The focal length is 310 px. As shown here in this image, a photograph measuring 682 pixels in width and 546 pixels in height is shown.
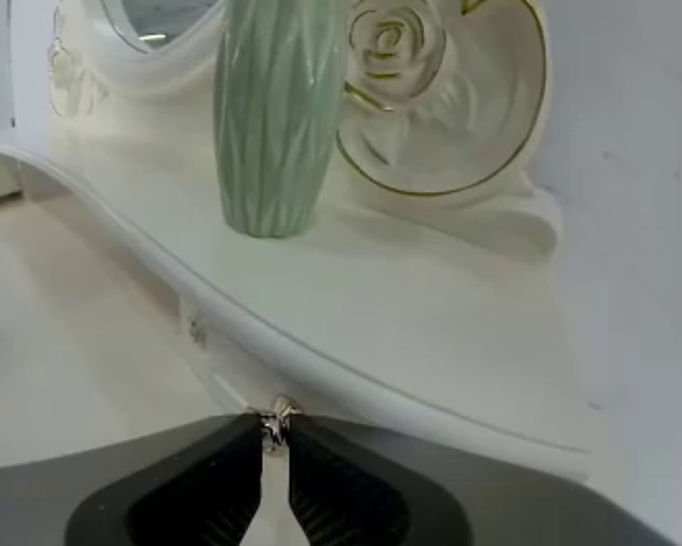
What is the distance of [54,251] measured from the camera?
0.218 metres

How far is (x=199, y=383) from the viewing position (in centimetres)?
15.5

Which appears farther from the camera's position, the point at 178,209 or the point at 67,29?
the point at 67,29

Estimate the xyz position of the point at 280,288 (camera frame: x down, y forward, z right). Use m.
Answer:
(0.006, 0.109, -0.021)

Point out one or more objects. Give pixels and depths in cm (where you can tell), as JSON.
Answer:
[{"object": "drawer", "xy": [220, 367]}, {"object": "raised shelf", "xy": [441, 321], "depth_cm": 11.3}]

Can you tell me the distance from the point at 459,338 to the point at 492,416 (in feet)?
0.104

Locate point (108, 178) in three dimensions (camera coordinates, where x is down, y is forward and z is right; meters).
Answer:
(-0.066, 0.174, -0.162)

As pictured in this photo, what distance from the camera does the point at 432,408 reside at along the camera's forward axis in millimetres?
80

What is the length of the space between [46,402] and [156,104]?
27.1 cm

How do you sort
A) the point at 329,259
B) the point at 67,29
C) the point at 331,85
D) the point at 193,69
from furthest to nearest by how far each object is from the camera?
the point at 67,29
the point at 193,69
the point at 329,259
the point at 331,85

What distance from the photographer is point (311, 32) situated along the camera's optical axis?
0.297 ft

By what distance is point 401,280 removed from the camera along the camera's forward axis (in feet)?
0.430

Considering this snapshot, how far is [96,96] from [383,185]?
1.329 ft

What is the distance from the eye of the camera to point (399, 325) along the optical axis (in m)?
0.106

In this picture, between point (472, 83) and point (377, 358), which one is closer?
point (377, 358)

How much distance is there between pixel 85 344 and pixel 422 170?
232mm

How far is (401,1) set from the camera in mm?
136

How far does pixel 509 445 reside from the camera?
75 millimetres
